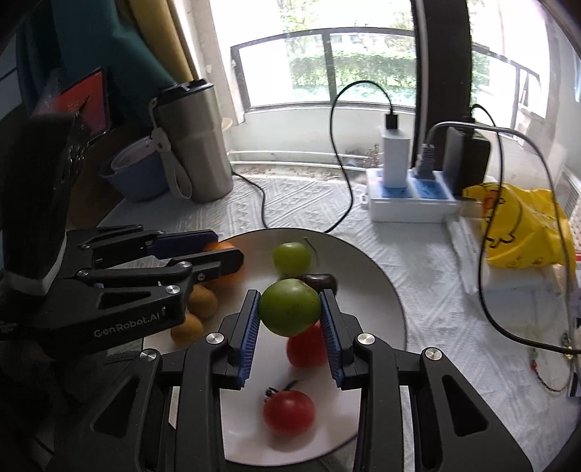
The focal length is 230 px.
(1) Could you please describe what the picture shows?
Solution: The picture shows a black robotic gripper positioned over a plate of assorted round fruit on a table near a window, with cables and a metallic container in the background.
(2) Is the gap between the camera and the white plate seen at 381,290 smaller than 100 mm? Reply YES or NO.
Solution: NO.
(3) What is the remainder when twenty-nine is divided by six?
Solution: Five
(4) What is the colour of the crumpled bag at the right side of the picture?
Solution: Bright yellow
